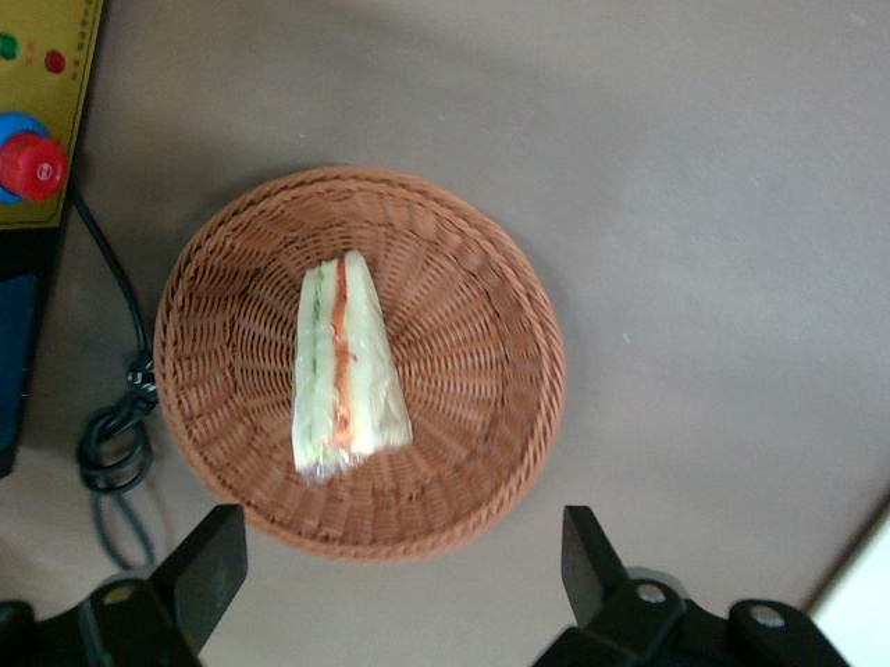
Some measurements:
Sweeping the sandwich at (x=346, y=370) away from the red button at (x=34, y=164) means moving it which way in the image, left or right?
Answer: right
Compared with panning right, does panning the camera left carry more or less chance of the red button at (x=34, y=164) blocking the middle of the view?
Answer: more
